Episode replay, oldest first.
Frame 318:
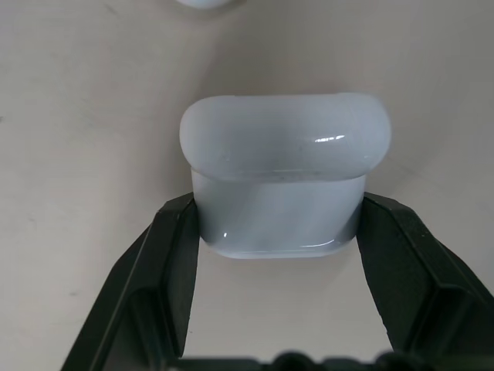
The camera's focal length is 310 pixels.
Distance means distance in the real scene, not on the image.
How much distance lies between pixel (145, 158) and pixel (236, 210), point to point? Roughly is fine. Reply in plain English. The distance of pixel (145, 158) from pixel (236, 210) is about 4 cm.
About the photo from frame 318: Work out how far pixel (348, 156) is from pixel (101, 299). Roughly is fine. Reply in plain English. The vector from pixel (348, 156) to pixel (101, 299) has a length of 6 cm.
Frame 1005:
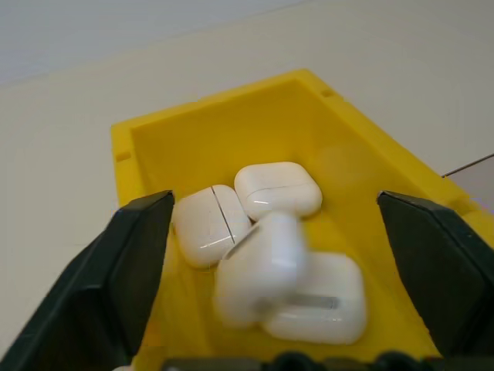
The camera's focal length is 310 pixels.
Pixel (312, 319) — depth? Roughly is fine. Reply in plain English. The range from the camera to pixel (312, 319) is 13 cm.
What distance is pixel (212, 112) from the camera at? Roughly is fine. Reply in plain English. Pixel (212, 112) appears at a camera distance of 17 cm.
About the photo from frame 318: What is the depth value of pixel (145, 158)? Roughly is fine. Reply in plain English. Seen from the camera, pixel (145, 158) lies at a depth of 10 cm.
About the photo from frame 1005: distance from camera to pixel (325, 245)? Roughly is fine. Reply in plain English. Relative to the camera, pixel (325, 245) sits at a depth of 18 cm.
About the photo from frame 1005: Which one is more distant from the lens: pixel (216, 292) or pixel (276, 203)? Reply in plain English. Of pixel (216, 292) and pixel (276, 203), the camera is farther from pixel (276, 203).
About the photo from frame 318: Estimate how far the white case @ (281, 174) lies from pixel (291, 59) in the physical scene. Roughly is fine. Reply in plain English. As the crow flies, pixel (291, 59) to the white case @ (281, 174) is 4 cm.
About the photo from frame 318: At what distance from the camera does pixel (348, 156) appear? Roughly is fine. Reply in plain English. Looking through the camera, pixel (348, 156) is about 7 cm away.
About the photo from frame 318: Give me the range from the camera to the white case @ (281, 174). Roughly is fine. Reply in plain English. From the lens, the white case @ (281, 174) is about 7 cm away.
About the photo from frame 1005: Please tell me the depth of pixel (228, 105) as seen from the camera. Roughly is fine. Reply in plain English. The camera is separated from pixel (228, 105) by 17 cm.
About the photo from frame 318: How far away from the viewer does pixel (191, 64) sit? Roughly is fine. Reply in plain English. Pixel (191, 64) is at a depth of 9 cm.
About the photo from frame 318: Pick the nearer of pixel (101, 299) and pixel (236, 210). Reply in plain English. Of pixel (101, 299) and pixel (236, 210), the lower depth value goes to pixel (101, 299).
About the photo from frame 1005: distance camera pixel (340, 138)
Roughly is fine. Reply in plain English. Pixel (340, 138) is at a depth of 16 cm.
